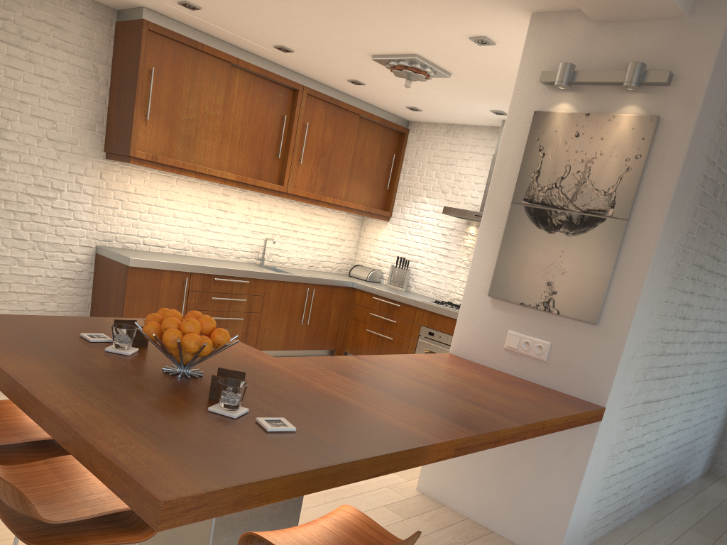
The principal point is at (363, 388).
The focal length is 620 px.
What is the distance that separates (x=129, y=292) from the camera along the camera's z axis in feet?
17.1

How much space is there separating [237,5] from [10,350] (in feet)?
10.9

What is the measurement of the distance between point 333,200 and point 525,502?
4382 mm

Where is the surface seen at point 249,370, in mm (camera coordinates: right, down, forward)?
(-455, -71, 2469)

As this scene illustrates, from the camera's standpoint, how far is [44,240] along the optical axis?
5.17 m

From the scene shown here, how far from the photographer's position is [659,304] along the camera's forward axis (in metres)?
3.25

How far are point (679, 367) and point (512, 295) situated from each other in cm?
132

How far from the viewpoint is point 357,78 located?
5642 millimetres

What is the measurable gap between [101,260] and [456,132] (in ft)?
13.0

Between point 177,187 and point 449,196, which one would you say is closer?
point 177,187

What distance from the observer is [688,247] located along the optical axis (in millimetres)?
3298

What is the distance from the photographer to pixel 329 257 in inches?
298

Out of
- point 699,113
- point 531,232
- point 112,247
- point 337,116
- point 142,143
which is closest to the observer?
point 699,113

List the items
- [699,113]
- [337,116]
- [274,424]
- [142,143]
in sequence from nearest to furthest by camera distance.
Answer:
[274,424]
[699,113]
[142,143]
[337,116]

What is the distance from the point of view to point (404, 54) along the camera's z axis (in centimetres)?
457

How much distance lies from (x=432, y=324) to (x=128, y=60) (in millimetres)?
3582

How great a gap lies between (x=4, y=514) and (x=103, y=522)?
0.83 feet

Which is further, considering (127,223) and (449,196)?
(449,196)

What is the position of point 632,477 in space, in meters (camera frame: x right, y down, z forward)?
(1.71, 0.57, 3.95)

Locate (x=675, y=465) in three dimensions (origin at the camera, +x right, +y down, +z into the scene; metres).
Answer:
(2.39, 0.60, 4.75)

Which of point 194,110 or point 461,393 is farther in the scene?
point 194,110

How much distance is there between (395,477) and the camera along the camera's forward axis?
4.14m

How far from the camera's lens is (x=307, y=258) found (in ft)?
24.0
